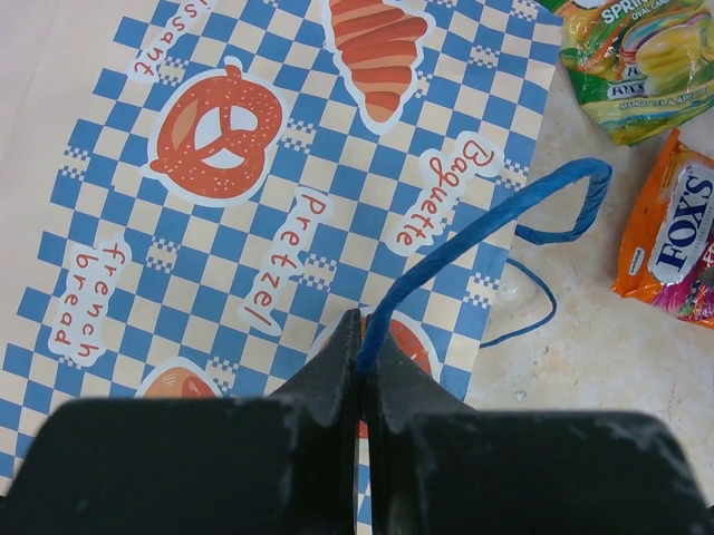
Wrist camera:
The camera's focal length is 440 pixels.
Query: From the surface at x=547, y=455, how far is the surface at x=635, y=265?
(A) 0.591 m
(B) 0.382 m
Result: (B)
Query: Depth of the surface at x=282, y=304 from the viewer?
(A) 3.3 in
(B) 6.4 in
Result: (B)
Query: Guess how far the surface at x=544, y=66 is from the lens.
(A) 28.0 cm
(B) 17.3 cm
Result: (B)
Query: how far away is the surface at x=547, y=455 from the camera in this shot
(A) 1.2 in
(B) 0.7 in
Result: (A)
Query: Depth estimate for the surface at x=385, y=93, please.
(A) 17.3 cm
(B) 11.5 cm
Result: (A)
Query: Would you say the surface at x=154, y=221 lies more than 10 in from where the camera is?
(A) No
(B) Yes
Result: (A)
